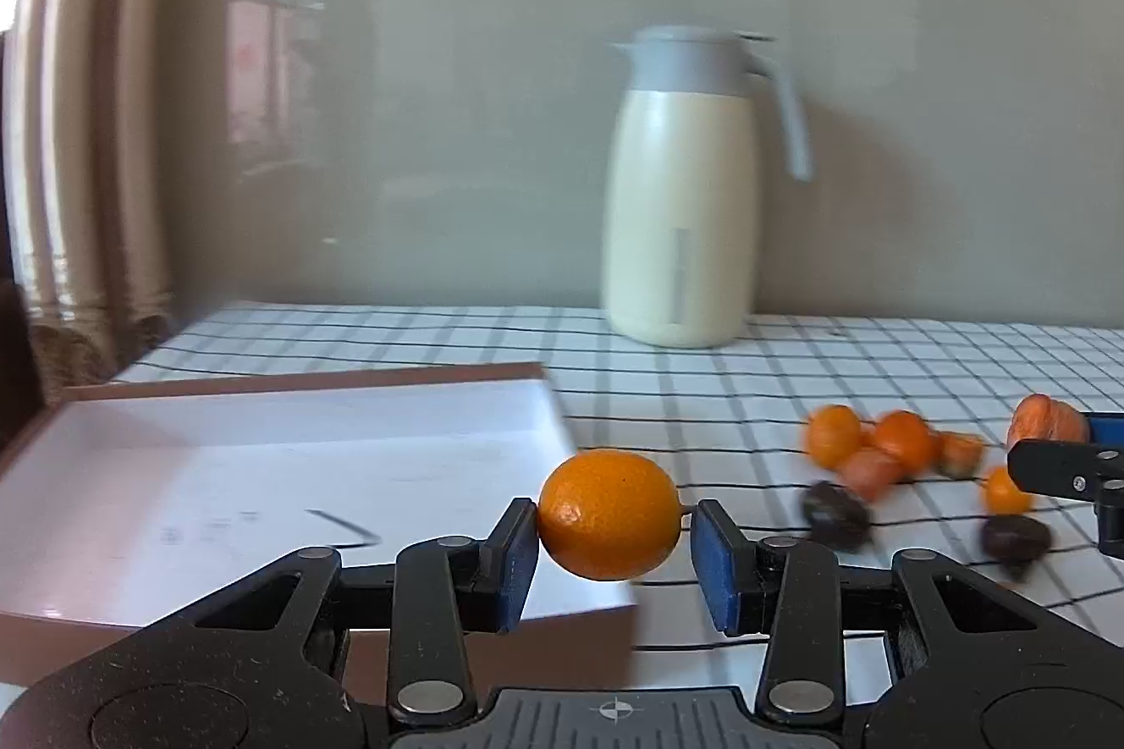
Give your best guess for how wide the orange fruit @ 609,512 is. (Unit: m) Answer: Roughly 0.033 m.
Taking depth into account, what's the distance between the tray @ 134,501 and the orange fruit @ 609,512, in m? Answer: Roughly 0.314 m.
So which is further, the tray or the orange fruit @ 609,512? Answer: The tray.
